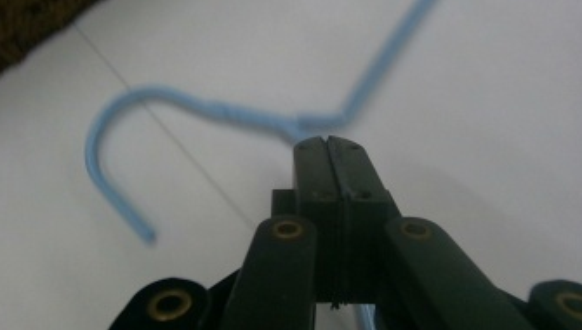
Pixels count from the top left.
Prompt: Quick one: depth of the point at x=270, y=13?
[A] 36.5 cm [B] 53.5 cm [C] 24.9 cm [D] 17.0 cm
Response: D

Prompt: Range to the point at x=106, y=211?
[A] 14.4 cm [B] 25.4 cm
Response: A

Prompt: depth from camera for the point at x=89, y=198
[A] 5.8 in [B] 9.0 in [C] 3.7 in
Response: A

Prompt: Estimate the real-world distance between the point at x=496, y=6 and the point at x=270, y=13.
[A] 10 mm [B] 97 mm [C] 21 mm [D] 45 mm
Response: B

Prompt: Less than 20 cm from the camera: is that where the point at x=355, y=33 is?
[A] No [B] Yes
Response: B

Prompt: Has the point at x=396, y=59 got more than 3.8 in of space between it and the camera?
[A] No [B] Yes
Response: B

